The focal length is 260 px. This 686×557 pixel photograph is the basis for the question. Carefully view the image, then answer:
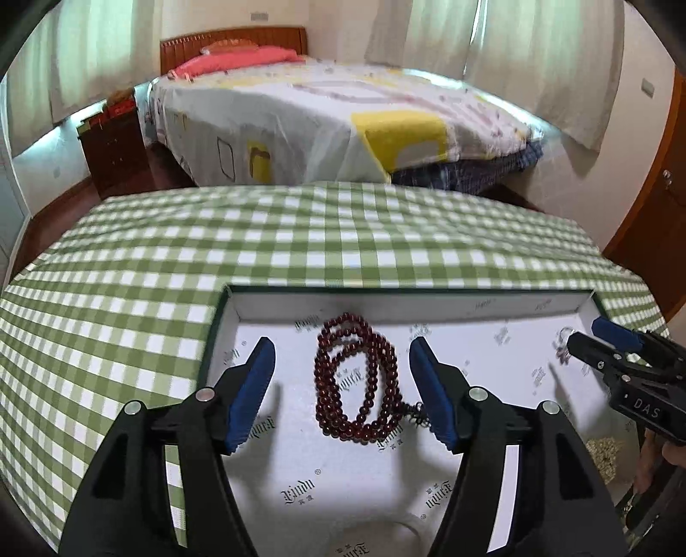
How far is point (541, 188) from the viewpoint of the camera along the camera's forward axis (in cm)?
120.2

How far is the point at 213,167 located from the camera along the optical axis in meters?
0.65

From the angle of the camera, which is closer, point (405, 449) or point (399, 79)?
point (405, 449)

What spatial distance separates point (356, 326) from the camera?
0.16 meters

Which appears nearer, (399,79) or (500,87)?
(399,79)

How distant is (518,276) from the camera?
0.719ft

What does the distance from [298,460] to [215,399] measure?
0.08 m

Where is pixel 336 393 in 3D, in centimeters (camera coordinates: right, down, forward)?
(-0.4, 6.6, 13.9)

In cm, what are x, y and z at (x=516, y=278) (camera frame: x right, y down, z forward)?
(16.8, 0.2, 21.8)

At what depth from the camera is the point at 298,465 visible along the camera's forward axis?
0.11 m

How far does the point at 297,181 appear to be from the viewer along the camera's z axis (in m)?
0.40

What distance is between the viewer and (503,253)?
9.19 inches

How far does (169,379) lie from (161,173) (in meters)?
1.76

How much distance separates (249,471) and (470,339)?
169 millimetres

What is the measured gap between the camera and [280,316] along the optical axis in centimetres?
16.7

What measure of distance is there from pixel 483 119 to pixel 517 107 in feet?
2.21

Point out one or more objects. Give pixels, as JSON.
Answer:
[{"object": "bead bracelet", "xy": [358, 381]}]

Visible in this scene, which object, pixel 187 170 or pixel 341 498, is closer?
pixel 341 498
